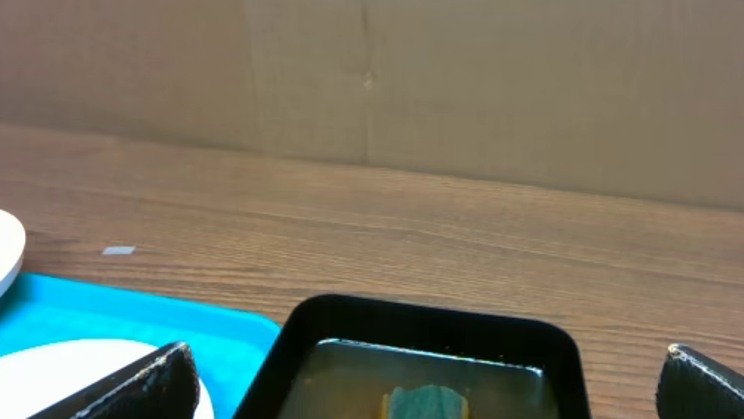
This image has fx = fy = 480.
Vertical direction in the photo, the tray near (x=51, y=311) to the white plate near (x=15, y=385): down.
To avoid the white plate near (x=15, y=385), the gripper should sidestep right.
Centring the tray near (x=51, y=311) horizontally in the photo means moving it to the right.
